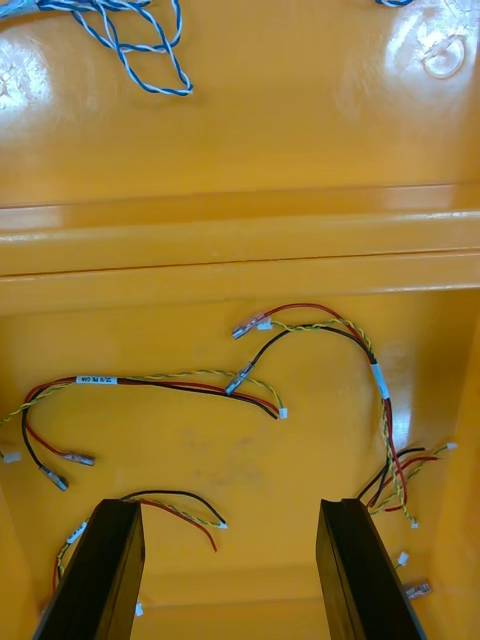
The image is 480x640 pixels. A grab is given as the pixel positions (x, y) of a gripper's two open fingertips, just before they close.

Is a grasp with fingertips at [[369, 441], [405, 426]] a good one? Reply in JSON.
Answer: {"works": true}

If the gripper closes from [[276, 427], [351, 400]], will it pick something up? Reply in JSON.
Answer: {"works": false, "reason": "misses"}

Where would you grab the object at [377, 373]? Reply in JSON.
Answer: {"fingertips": [[353, 437], [420, 416]]}

